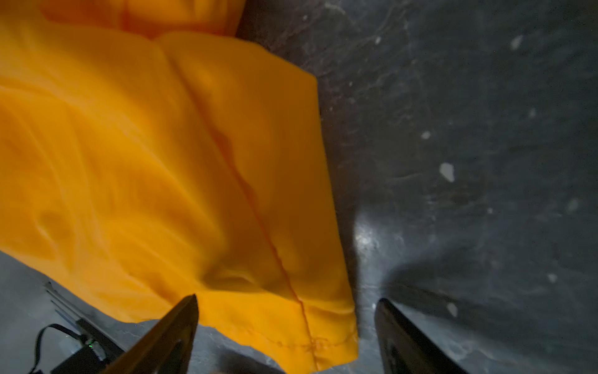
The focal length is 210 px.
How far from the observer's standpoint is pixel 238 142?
7.4 cm

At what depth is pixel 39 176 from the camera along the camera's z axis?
0.333 ft

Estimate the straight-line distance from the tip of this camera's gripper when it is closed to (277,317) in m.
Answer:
0.010

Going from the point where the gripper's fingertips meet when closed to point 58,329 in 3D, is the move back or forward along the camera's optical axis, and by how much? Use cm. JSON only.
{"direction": "forward", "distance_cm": 33.9}

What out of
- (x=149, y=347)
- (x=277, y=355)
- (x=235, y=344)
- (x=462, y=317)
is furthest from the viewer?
(x=235, y=344)

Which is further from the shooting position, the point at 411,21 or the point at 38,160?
the point at 38,160

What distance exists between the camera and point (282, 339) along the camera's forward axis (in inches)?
4.11

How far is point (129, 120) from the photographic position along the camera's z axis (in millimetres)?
65

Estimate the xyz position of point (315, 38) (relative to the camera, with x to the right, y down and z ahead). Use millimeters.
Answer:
(12, -56, 84)

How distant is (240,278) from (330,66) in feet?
0.293

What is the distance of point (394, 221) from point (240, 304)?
84 mm

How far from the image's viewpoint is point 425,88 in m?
0.073

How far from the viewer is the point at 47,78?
6.5 cm

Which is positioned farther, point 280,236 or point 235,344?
point 235,344

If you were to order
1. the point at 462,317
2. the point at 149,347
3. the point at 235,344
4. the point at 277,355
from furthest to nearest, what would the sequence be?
the point at 235,344 > the point at 277,355 > the point at 462,317 > the point at 149,347

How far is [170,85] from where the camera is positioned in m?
0.064

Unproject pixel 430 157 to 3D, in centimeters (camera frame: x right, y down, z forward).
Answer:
(5.3, -1.0, 7.7)

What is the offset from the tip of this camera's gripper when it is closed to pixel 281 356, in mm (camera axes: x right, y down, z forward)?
(-2, 32, 15)

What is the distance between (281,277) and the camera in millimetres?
87

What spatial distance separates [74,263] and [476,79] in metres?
0.193

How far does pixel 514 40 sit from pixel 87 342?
2.052 ft

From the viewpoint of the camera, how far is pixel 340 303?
0.308ft

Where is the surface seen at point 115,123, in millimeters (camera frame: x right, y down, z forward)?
(-55, -19, 68)

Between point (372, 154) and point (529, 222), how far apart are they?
54 mm

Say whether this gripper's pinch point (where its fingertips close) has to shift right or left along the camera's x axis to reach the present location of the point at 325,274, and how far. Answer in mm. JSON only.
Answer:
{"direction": "right", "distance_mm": 18}

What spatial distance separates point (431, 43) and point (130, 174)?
0.369 feet
